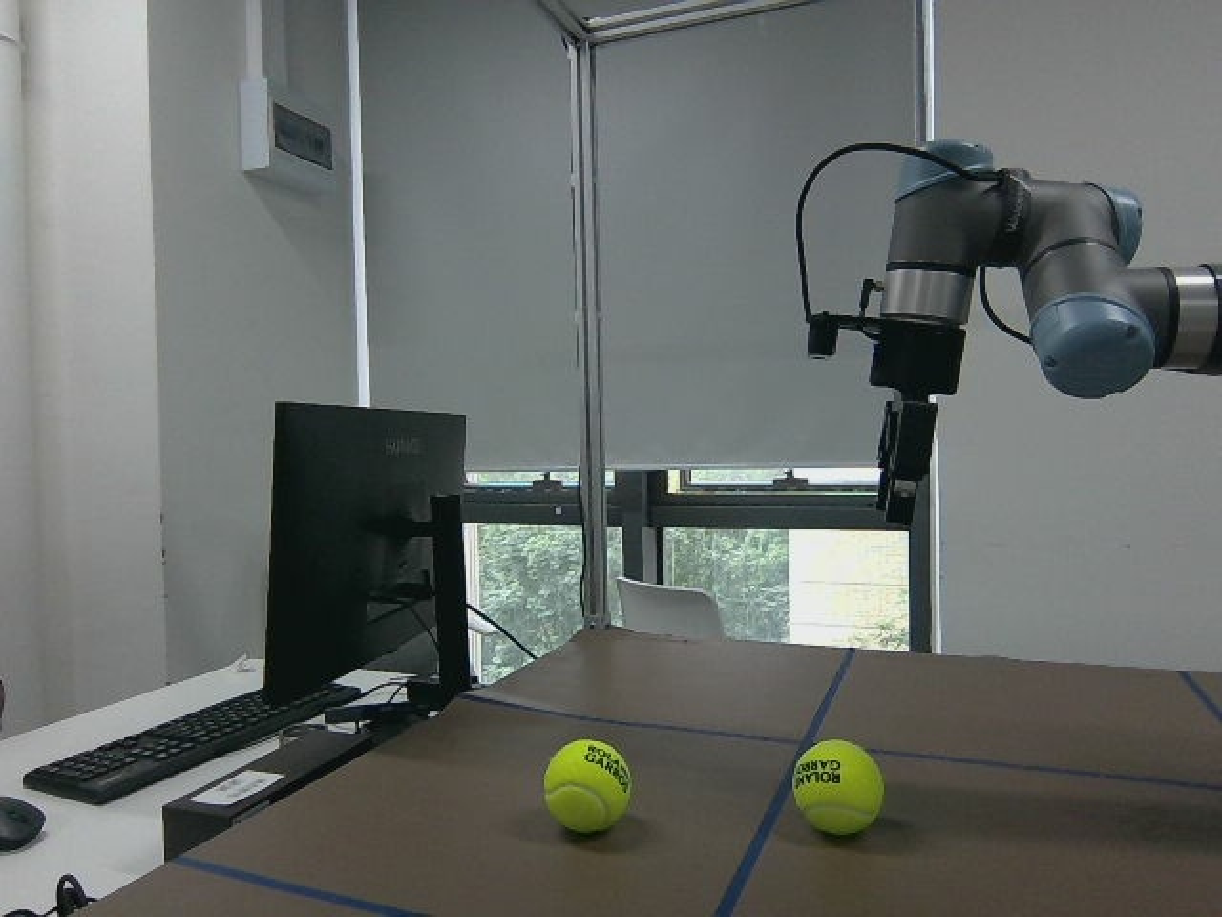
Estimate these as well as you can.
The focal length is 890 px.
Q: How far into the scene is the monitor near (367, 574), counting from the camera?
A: 107.3 centimetres
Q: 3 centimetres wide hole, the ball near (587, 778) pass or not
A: No
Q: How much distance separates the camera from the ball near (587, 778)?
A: 67.4 centimetres
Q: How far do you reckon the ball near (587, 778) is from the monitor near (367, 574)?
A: 49.7 centimetres
